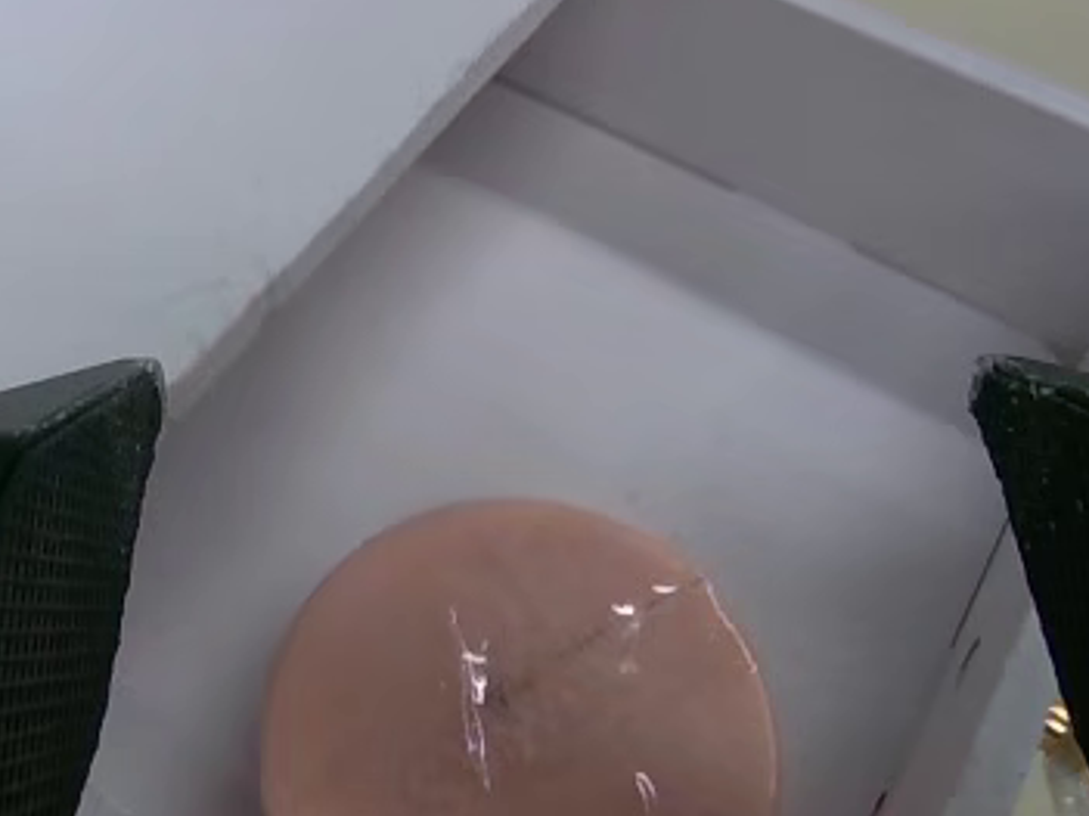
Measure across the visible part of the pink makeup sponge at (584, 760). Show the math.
Physical span: about 5.1 cm
Endpoints: (262, 760), (777, 760)
Span in pixels = 777 - 262 = 515 px
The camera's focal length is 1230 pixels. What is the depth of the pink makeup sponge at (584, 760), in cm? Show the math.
Depth = focal length * physical span / span in pixels = 1230 * 5.1 / 515 = 12.2 cm
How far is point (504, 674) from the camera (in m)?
0.126
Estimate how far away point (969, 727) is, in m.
0.109
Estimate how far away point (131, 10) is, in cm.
15.0
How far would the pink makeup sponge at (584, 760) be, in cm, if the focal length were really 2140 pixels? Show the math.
Depth = focal length * physical span / span in pixels = 2140 * 5.1 / 515 = 21.2 cm
